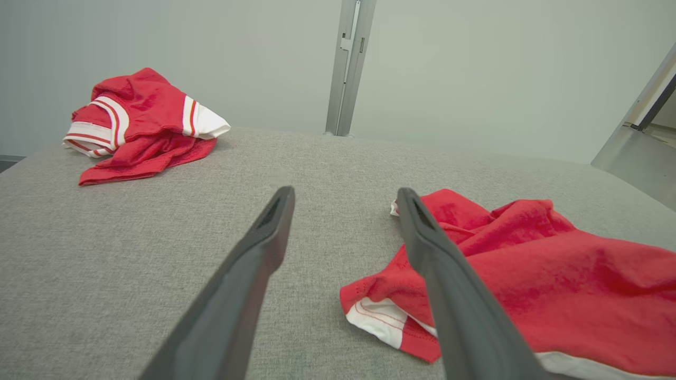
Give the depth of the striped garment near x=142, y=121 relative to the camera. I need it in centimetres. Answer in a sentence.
In camera coordinates, the striped garment near x=142, y=121 has a depth of 29.4 centimetres.
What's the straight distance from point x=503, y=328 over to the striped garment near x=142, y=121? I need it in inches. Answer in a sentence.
The real-world distance between point x=503, y=328 and the striped garment near x=142, y=121 is approximately 14.5 inches.
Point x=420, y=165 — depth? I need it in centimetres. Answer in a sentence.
Point x=420, y=165 sits 38.4 centimetres from the camera.
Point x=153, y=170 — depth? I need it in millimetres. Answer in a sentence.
Point x=153, y=170 is at a depth of 270 millimetres.
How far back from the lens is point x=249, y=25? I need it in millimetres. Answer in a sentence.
Point x=249, y=25 is at a depth of 593 millimetres.
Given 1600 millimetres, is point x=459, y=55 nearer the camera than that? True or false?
True.
